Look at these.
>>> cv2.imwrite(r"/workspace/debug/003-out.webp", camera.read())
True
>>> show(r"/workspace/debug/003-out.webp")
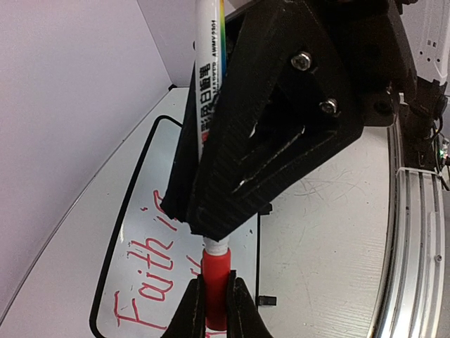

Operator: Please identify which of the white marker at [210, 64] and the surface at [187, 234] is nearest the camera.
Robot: The white marker at [210, 64]
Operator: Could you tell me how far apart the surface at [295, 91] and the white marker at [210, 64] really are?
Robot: 3.0 cm
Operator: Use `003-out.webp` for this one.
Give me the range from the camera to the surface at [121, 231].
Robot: 21.0 cm
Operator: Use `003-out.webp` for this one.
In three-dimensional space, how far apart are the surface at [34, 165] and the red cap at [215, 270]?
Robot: 62.2 cm
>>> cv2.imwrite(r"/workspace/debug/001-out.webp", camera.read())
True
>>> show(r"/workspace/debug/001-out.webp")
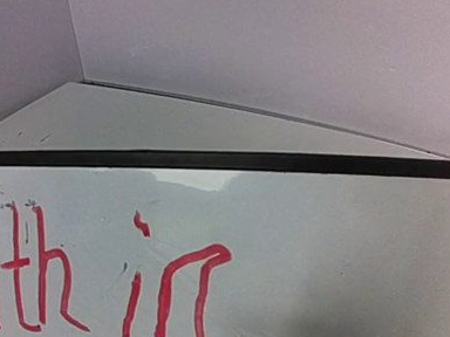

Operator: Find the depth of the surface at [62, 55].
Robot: 76.9 cm
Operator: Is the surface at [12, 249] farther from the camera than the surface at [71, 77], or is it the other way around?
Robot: The surface at [71, 77]
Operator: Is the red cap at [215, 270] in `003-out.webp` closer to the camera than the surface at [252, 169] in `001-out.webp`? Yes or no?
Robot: Yes
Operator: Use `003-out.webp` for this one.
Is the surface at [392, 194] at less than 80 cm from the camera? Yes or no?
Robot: Yes
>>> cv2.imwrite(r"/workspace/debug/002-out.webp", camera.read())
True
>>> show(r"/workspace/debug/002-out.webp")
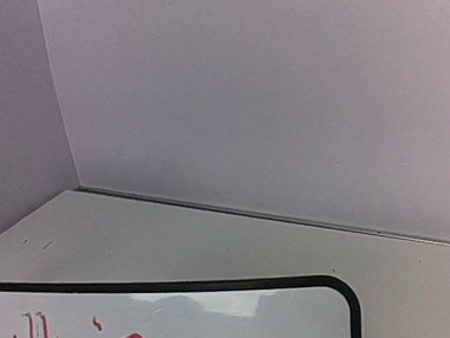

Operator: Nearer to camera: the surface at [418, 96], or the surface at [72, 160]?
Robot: The surface at [418, 96]
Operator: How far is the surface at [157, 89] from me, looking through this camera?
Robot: 72.2 cm
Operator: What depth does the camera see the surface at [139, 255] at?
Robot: 60.0 cm
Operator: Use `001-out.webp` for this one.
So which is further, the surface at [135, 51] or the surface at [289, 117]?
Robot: The surface at [135, 51]
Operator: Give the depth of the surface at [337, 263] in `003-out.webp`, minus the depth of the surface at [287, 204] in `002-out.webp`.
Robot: -37.0 cm
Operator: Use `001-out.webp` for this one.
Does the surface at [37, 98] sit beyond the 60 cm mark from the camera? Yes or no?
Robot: Yes
